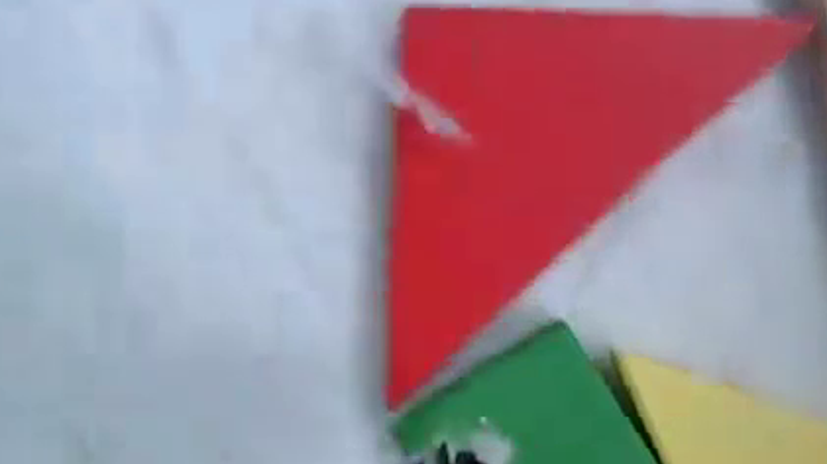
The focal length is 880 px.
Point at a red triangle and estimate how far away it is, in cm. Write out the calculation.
Location: (570, 101)
Opposite edges: (414, 9), (600, 214)
Span in pixels = √((600 - 414)² + (214 - 9)²) = 277 px
True span ≈ 4.4 cm
Distance = focal length × true span / span in pixels = 880 × 4.4 / 277 = 14.0 cm
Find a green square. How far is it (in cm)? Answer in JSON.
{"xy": [535, 402], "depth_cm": 14.8}
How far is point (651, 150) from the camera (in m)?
0.144
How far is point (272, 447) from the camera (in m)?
0.155
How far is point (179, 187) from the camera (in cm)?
15.1
